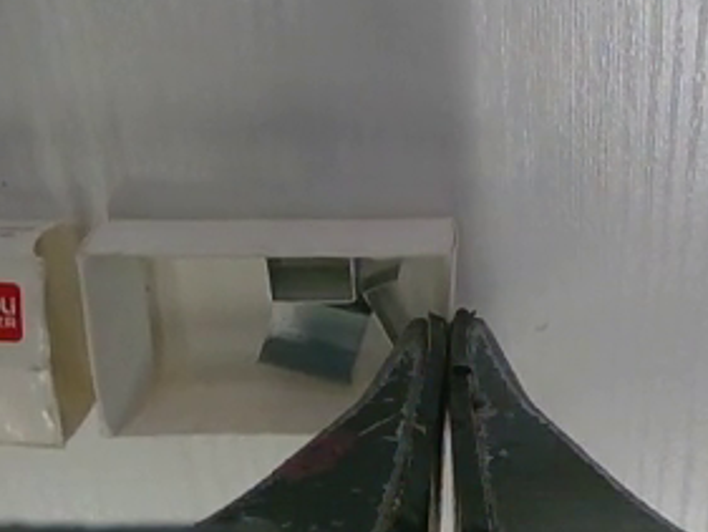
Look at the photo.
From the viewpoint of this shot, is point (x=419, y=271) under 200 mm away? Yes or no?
Yes

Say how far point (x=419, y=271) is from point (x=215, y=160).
34 mm

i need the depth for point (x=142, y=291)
154 mm

